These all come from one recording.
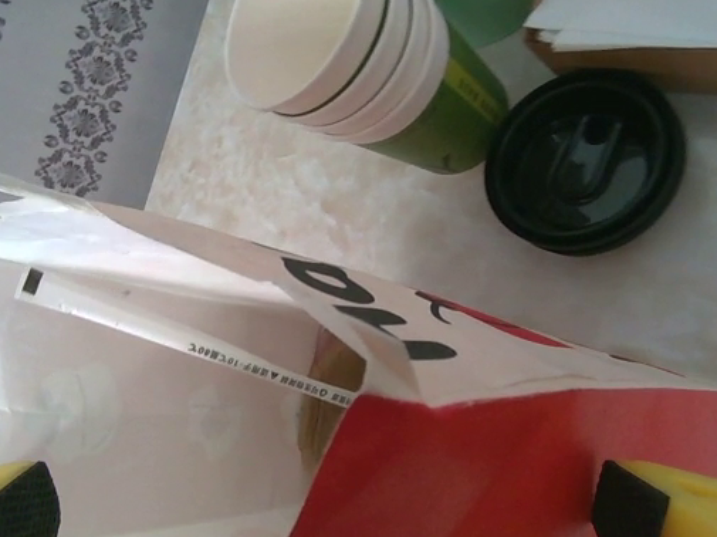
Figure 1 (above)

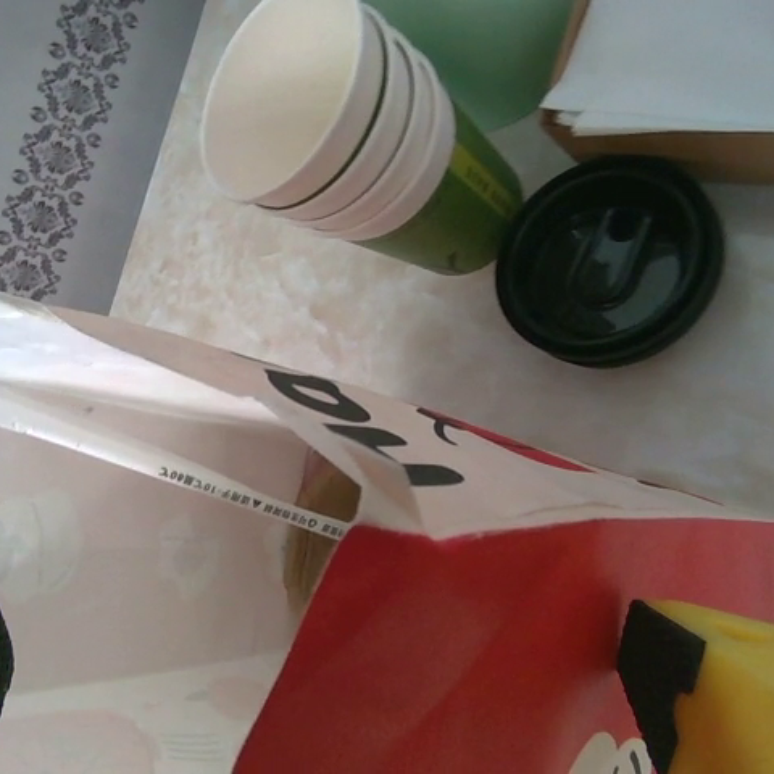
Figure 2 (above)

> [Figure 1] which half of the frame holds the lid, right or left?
Right
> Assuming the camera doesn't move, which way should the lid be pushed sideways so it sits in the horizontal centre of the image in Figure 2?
Left
